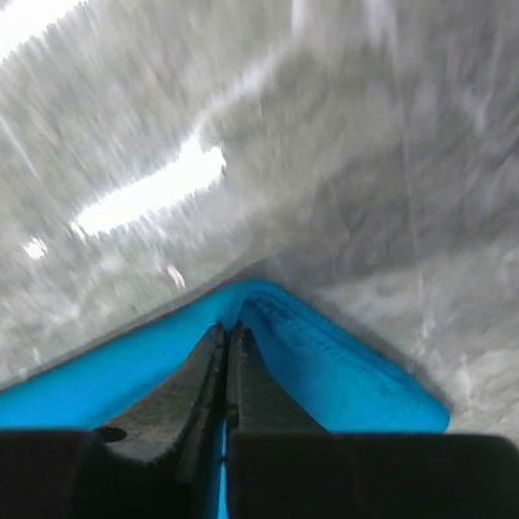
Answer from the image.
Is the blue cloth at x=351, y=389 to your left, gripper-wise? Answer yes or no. no
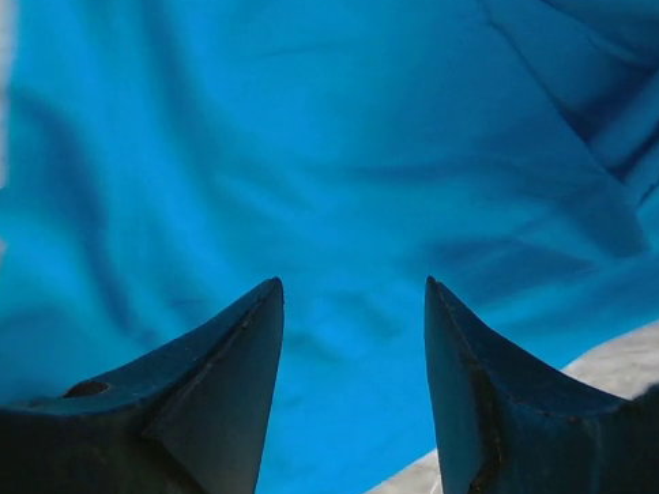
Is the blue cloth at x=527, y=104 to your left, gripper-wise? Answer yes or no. no
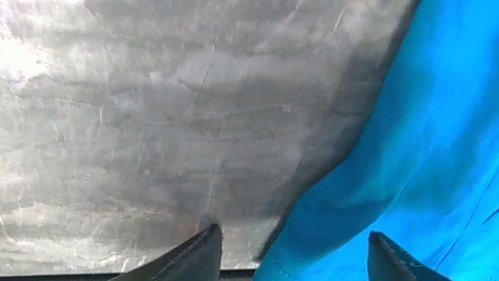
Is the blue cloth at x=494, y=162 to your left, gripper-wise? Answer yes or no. no
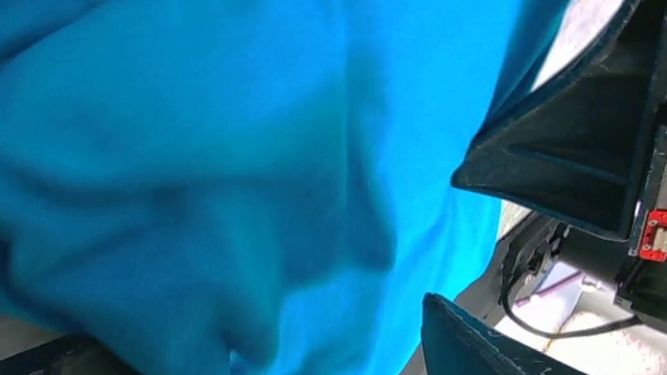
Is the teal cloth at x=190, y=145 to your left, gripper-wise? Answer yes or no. yes
